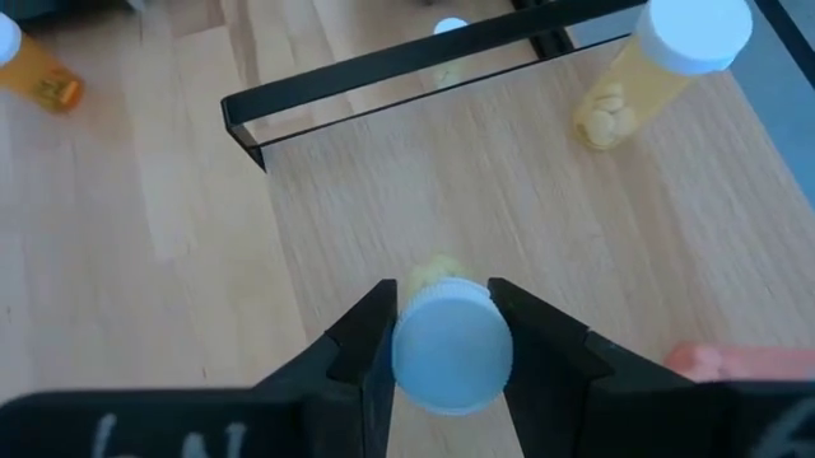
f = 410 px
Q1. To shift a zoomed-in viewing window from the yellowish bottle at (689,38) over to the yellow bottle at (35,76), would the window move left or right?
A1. left

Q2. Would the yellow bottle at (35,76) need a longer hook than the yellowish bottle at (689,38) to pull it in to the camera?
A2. yes

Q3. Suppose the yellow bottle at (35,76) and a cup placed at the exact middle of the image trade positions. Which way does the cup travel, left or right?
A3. left

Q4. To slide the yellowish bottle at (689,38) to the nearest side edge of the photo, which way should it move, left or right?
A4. right

